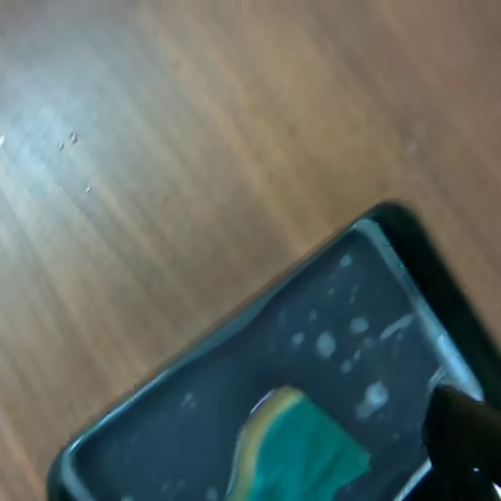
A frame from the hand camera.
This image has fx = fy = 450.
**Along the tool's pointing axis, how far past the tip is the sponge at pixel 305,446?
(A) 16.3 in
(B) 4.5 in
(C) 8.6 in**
B

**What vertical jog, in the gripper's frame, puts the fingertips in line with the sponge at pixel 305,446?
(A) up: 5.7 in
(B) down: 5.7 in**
B

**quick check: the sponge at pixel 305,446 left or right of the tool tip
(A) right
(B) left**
A

